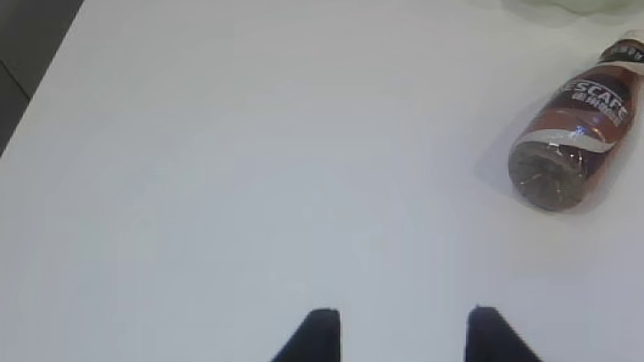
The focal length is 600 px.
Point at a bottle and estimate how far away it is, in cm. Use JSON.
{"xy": [565, 149], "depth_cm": 36.5}
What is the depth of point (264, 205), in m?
0.421
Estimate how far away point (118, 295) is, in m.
0.382
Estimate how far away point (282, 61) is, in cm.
51.2
